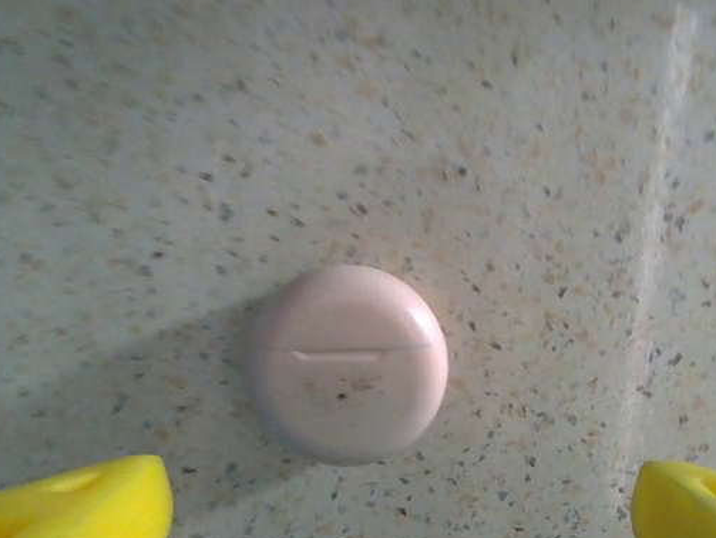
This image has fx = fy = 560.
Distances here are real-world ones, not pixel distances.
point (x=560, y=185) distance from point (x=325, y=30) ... 0.070 metres
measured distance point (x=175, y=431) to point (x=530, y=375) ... 0.097 metres
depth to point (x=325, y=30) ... 0.138 metres
